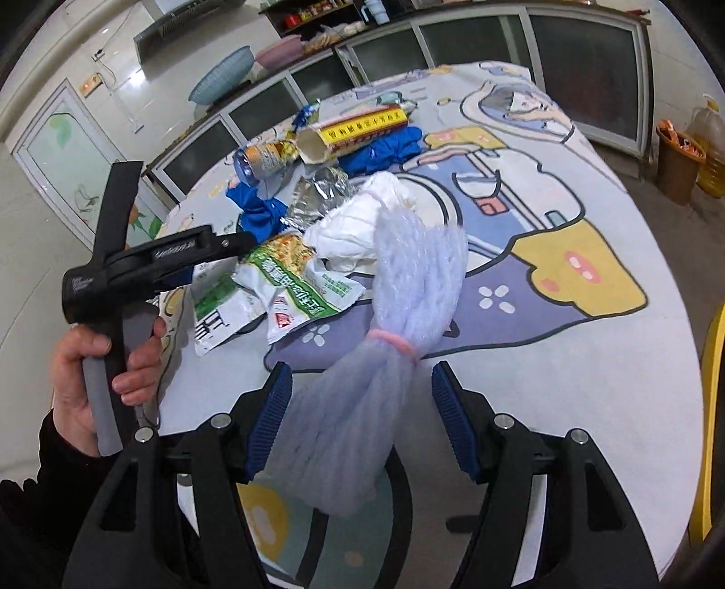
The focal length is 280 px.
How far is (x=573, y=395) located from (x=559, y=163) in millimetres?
195

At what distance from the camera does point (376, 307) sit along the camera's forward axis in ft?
0.441

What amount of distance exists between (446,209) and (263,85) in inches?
65.34

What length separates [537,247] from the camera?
0.144 m

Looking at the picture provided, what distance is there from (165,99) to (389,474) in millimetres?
2323

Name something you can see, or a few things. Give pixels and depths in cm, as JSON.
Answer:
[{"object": "can", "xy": [268, 161], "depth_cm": 28.8}, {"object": "yellow-labelled tube", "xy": [358, 132], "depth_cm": 23.9}]

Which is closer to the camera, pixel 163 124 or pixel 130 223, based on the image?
pixel 163 124

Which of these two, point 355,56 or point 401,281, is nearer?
point 401,281

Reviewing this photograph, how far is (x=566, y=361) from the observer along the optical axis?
0.100m

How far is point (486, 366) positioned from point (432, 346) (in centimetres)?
2.8

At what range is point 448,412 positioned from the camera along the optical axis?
9.1 cm

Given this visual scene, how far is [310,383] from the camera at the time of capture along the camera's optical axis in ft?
0.493

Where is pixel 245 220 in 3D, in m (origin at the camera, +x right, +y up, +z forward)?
(-0.106, 0.066, 0.230)

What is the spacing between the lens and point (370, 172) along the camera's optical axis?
268 mm

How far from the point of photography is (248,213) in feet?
0.758

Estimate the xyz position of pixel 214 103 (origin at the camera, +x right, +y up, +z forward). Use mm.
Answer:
(-940, 1214, 1268)

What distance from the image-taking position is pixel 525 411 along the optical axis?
9.7 cm

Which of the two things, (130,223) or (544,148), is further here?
(130,223)
